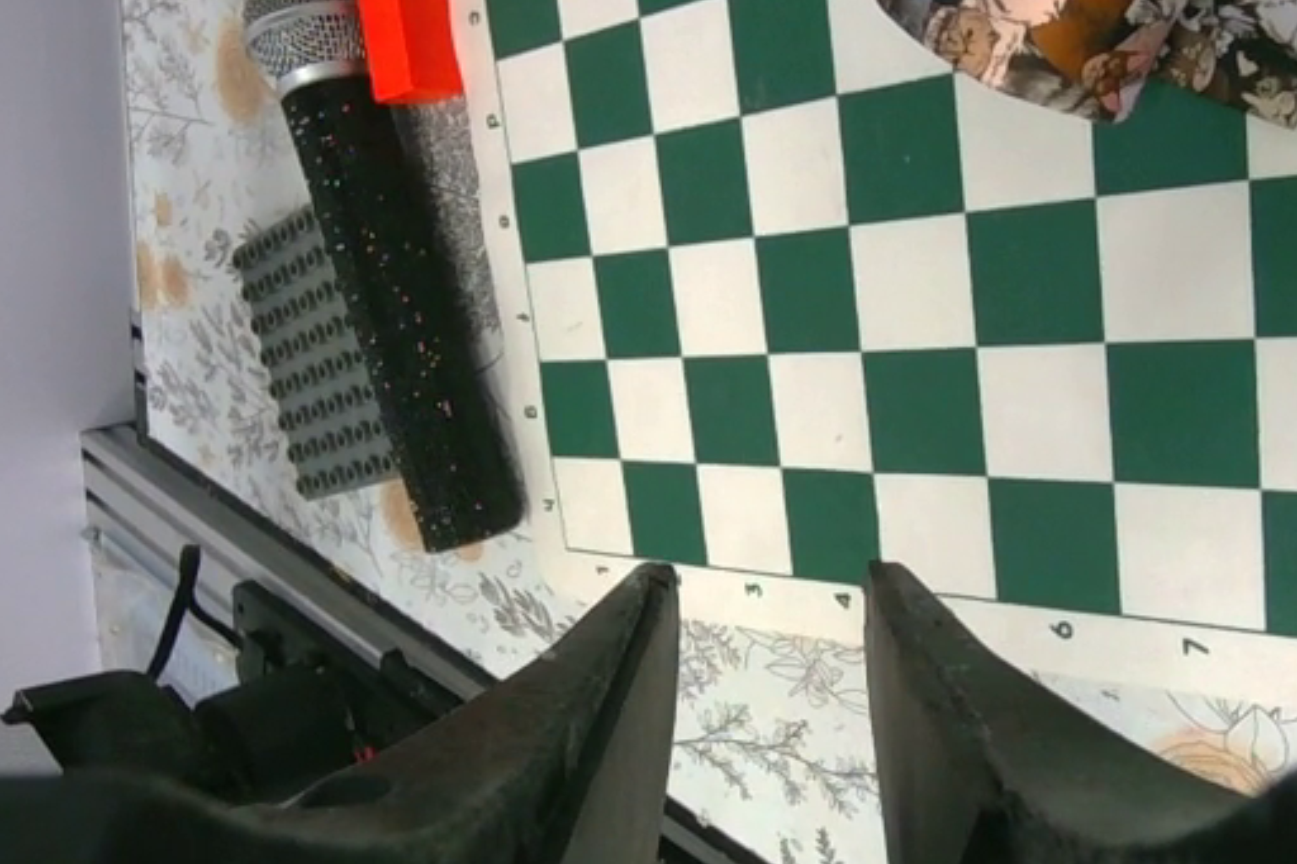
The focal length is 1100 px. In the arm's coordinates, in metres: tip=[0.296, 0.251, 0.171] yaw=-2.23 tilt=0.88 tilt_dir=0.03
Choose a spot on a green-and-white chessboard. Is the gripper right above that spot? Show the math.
Green-and-white chessboard: pixel (1110, 368)
Where the gripper would land: (1175, 395)
Error right in the image ≈ -0.016 m
Error up in the image ≈ 0.005 m
Image right, in the arm's axes = (cos(yaw), sin(yaw)) = (cos(-2.23), sin(-2.23)) = (-0.612, -0.790)
Image up, in the arm's axes = (-sin(yaw), cos(yaw)) = (0.790, -0.612)
Move = error right × image right + error up × image up = -0.016 × (-0.612, -0.790) + 0.005 × (0.790, -0.612) = (0.014, 0.010) m
Goal = tip + move = (0.296, 0.251) + (0.014, 0.010) = (0.310, 0.261) m
Distance to move = √(0.014² + 0.010²) = 0.017 m
Lined up (within 0.02 m)? 0.017 < 0.02, so yes
